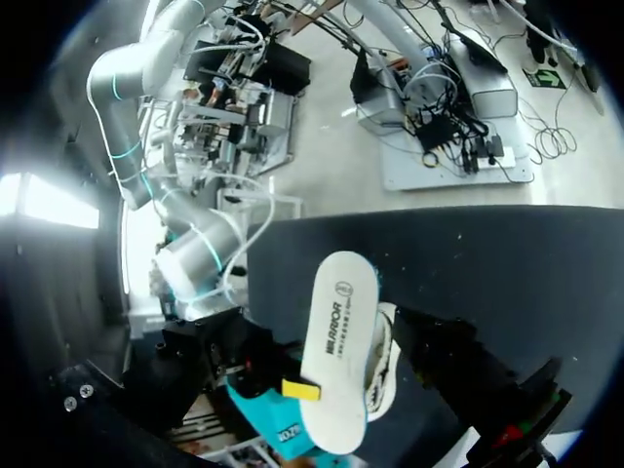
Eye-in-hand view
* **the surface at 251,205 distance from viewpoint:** 205.2 cm
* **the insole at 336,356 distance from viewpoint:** 16.5 cm
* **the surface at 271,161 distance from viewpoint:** 191.1 cm
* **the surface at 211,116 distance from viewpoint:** 158.5 cm
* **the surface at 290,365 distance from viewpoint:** 21.4 cm
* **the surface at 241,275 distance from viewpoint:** 135.4 cm
